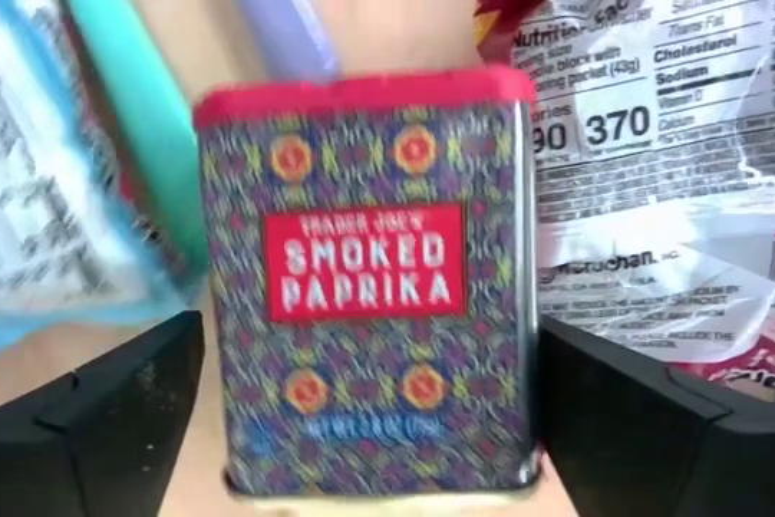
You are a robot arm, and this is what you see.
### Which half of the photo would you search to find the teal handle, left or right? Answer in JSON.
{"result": "left"}

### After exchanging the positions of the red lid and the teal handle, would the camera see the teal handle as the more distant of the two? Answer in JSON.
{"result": "no"}

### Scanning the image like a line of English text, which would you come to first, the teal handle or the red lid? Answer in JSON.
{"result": "the teal handle"}

